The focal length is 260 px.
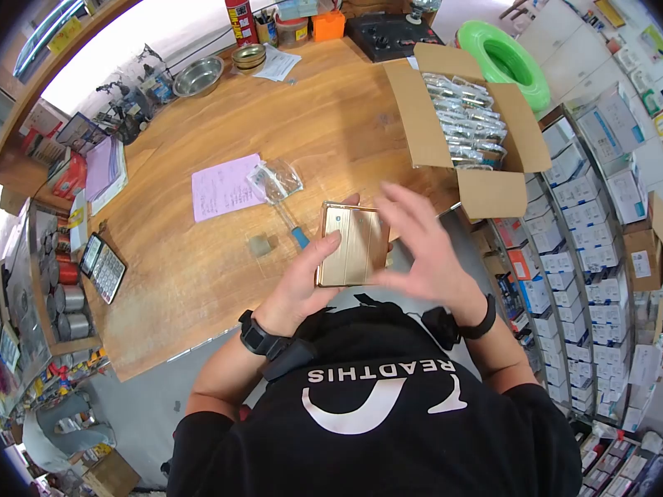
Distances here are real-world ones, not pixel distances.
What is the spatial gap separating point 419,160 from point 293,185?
0.28 meters

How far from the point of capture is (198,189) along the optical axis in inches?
22.05

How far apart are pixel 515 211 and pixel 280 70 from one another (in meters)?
0.74

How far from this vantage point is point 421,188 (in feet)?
1.91

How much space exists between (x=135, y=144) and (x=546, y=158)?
118.8cm

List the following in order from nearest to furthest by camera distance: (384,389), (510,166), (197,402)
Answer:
(384,389) → (197,402) → (510,166)

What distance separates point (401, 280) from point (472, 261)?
1316 mm

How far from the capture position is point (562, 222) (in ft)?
2.10

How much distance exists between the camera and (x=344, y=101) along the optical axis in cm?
59.9

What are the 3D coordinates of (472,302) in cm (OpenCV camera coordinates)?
(16.1, 6.3, 25.6)

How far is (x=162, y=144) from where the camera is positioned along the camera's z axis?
0.58 metres

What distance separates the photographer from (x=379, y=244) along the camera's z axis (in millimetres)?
284

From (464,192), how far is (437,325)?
30.4 cm

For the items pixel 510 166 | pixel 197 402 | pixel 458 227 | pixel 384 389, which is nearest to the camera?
pixel 384 389

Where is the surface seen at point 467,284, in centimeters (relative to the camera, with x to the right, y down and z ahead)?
(15.1, 4.0, 25.3)

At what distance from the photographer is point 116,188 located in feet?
1.79

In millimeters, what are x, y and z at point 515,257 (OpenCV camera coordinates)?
(881, 40, 990)

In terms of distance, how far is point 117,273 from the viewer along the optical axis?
0.51 m

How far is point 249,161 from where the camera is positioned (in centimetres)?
56.9

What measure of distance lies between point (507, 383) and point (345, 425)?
0.23 m

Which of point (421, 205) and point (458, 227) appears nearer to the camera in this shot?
point (421, 205)

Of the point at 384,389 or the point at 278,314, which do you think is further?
the point at 278,314

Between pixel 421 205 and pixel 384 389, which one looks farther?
pixel 421 205
